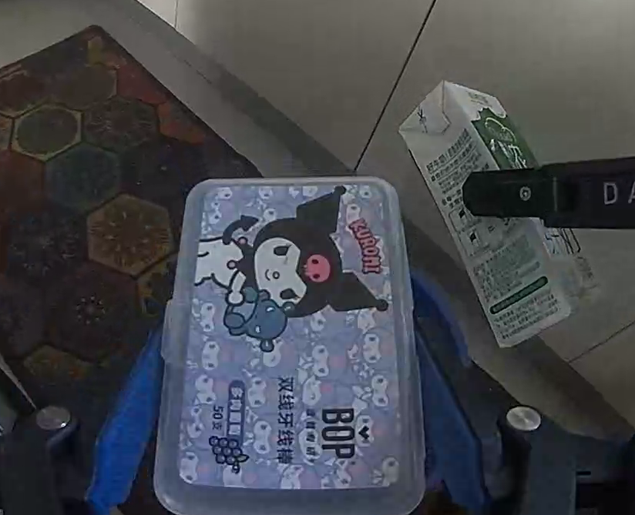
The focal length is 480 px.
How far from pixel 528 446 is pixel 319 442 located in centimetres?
4.4

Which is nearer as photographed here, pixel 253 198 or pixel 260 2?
pixel 253 198

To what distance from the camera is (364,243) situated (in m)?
0.118

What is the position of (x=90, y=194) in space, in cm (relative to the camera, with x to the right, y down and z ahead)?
(-32.6, -8.5, 62.2)

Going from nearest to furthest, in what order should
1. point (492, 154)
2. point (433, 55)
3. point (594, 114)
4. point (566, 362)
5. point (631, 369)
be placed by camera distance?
point (492, 154), point (594, 114), point (433, 55), point (631, 369), point (566, 362)

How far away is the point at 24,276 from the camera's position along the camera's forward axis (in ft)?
1.739

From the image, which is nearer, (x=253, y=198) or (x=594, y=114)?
(x=253, y=198)

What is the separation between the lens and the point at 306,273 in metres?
0.114

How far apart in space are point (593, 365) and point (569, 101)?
375mm

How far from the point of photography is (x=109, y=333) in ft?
1.756

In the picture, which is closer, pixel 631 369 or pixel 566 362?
pixel 631 369

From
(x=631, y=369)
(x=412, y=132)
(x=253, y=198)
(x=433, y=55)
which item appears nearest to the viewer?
(x=253, y=198)

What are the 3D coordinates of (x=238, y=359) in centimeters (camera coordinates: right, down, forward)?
(-1.8, 2.3, 10.5)

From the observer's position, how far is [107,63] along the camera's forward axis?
76.9cm

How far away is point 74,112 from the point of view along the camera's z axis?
0.688 metres

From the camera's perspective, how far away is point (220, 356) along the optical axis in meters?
0.105

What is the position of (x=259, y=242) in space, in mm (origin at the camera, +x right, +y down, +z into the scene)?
(-14, -4, 118)

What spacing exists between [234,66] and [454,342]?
67.1cm

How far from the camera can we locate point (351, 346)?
106mm

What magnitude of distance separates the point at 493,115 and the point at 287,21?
447mm

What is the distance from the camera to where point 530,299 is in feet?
0.564

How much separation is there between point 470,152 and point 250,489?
0.150 m

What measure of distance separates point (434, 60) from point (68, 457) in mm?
500
